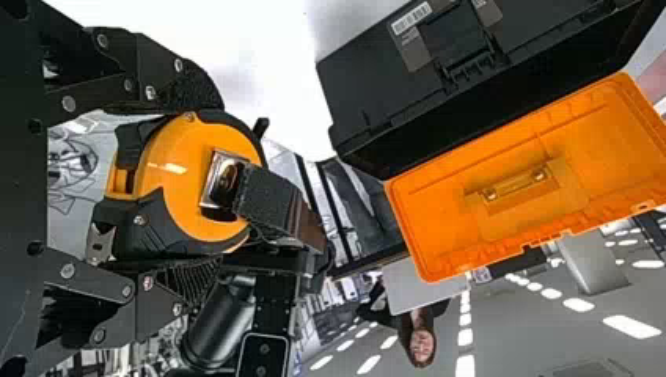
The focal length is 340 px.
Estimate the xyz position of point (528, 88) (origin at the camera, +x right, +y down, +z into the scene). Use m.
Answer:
(0.277, -0.140, 0.480)

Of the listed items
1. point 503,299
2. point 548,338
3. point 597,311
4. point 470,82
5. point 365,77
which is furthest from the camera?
point 503,299

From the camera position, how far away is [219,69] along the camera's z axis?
424mm

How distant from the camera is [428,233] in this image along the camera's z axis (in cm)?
56.0

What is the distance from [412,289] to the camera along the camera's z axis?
1522 millimetres

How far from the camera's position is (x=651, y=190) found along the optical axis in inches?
16.80

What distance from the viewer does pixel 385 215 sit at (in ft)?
7.873

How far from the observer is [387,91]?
400mm

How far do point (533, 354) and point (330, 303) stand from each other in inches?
225.37

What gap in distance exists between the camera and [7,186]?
0.080 m

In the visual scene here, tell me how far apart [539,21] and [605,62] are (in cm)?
18.3

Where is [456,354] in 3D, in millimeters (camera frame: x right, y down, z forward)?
(1965, 2674, 5404)

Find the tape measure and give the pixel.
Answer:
(168, 176)

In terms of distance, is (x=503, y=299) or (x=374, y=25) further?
(x=503, y=299)

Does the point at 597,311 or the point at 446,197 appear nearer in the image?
the point at 446,197

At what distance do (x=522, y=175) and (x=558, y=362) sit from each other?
4770 mm

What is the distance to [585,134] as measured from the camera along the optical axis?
19.05 inches

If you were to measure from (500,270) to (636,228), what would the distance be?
824.9 cm
